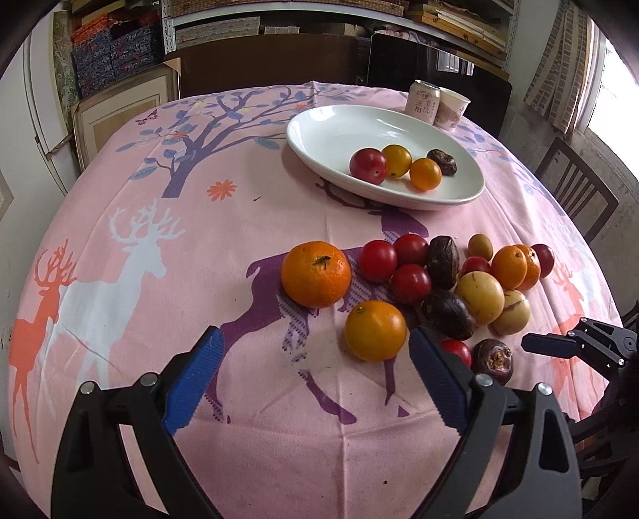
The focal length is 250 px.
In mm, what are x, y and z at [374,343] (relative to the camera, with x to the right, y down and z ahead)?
(32, 44, 128)

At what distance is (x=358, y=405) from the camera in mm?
131

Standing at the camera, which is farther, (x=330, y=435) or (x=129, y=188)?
(x=129, y=188)

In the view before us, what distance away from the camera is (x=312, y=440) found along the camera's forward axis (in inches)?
4.57

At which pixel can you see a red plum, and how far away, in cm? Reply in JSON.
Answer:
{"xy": [367, 165], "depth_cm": 21.6}

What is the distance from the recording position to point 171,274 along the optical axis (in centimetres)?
17.4

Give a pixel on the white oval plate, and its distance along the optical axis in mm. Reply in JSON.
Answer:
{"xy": [339, 132], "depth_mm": 321}

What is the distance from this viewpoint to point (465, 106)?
35.4 cm

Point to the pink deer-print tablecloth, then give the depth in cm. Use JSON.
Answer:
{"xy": [131, 168], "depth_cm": 26.1}

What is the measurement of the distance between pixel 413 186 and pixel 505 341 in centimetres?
18.6

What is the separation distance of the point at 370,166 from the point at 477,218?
15.2 centimetres

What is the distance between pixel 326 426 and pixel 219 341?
3.16 inches

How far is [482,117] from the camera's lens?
1.019 m

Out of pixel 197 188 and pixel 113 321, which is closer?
pixel 113 321

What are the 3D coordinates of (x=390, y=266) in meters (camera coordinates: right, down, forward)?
(0.053, 0.002, 0.171)

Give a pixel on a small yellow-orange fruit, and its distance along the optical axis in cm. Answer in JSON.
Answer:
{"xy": [375, 329], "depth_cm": 12.9}

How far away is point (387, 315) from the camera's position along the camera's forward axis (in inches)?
5.23

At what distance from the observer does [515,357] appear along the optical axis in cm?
14.6

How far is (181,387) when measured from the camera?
0.068m

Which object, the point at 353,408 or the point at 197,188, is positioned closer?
the point at 353,408

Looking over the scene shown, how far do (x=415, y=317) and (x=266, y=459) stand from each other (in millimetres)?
140
